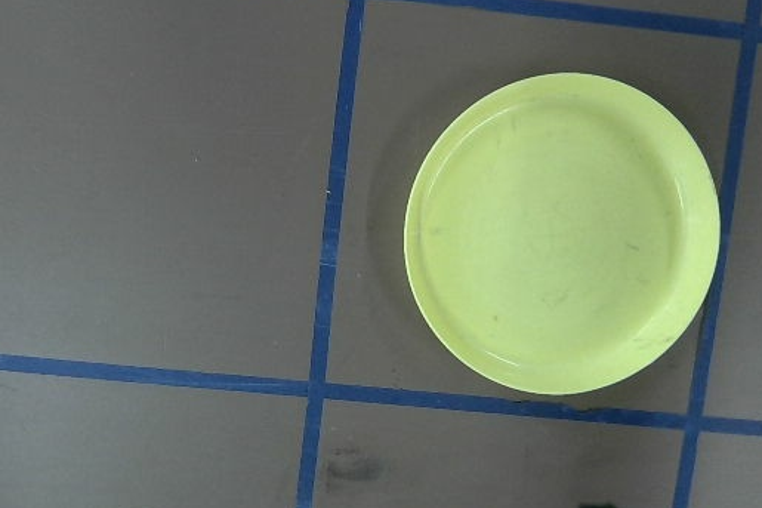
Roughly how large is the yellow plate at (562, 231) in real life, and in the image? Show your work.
True span ≈ 18.4 cm
Edges: (561, 74), (561, 393)
Apparent span = 393 - 74 = 319 px
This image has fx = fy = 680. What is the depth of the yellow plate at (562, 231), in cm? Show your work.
Depth = focal length * true span / apparent span = 680 * 18.4 / 319 = 39.2 cm
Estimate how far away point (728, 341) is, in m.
0.419
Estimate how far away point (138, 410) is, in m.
0.412
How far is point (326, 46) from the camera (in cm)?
39.3
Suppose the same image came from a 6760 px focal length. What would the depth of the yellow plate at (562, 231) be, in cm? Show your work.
Depth = focal length * true span / apparent span = 6760 * 18.4 / 319 = 389.9 cm
